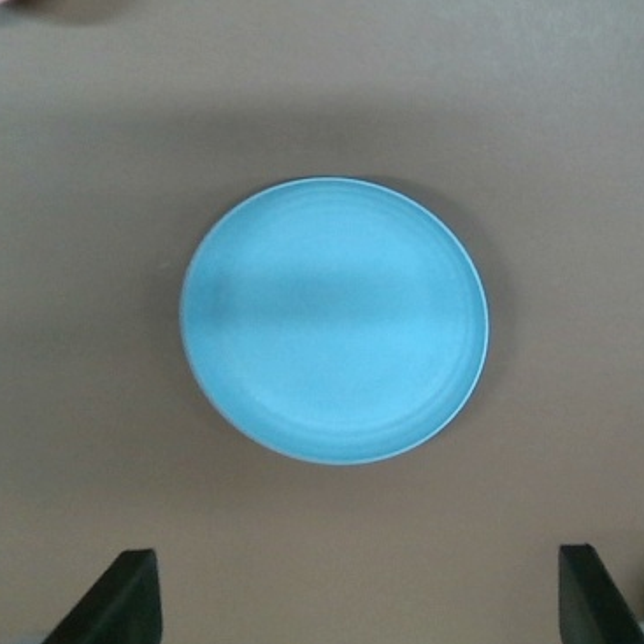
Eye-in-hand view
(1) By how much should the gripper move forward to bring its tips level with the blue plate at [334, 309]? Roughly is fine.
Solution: 300 mm
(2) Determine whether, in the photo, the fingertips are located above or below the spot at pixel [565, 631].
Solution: Above
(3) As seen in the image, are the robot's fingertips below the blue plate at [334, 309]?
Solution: Yes
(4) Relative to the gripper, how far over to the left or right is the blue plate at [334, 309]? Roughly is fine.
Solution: Left by 35 mm
